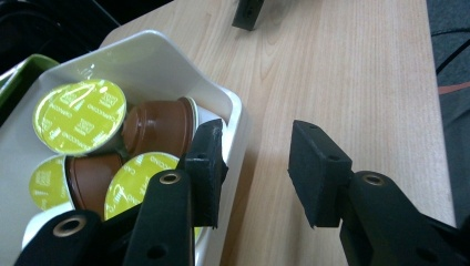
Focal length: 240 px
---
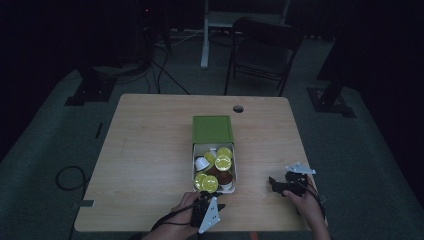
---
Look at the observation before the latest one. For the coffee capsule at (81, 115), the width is 5.9 cm.
